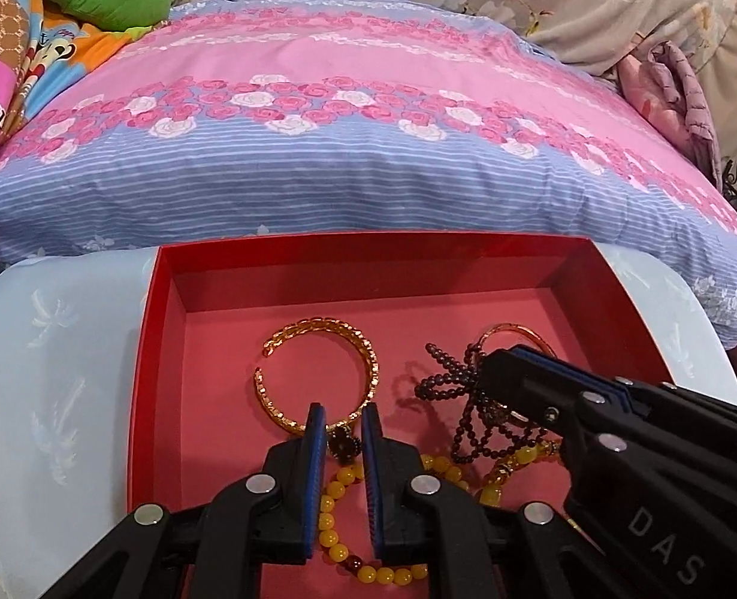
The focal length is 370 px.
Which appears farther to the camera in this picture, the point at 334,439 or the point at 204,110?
the point at 204,110

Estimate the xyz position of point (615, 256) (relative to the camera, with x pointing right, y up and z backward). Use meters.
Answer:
(0.227, 0.041, -0.281)

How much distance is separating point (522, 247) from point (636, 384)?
0.11 m

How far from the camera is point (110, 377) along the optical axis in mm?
150

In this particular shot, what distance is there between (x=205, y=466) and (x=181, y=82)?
34.7cm

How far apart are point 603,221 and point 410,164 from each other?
0.676 ft

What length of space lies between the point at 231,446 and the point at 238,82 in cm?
32.2

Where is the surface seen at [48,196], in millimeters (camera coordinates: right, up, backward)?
(-242, 84, -194)

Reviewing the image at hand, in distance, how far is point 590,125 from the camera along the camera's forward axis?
434mm

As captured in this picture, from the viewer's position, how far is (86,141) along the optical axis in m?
0.21

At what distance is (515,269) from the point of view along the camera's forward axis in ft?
0.68

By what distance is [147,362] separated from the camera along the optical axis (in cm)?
11.5

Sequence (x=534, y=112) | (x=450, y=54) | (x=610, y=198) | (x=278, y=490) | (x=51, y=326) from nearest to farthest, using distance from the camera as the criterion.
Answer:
(x=278, y=490)
(x=51, y=326)
(x=610, y=198)
(x=534, y=112)
(x=450, y=54)

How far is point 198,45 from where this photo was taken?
38.5cm

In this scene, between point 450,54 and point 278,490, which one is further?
point 450,54

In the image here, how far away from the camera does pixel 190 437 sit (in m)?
0.14

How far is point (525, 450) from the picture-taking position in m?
0.16

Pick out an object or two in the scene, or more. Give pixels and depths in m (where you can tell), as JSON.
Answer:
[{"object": "small ring", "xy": [343, 446]}, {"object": "dark purple bead strand", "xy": [473, 401]}, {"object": "gold cuff", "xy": [317, 371], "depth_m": 0.171}, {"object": "red tray", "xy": [149, 347], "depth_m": 0.120}]
